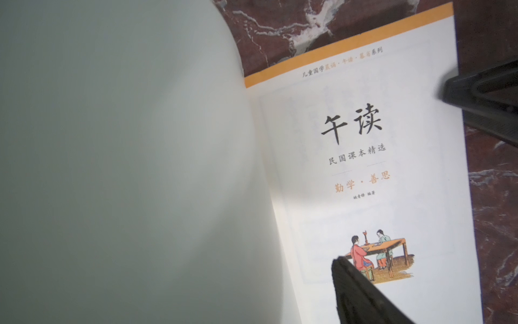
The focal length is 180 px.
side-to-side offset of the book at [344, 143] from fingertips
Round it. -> right by 7 cm
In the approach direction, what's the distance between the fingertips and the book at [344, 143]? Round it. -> 8 cm
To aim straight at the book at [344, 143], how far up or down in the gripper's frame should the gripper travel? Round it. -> up by 3 cm
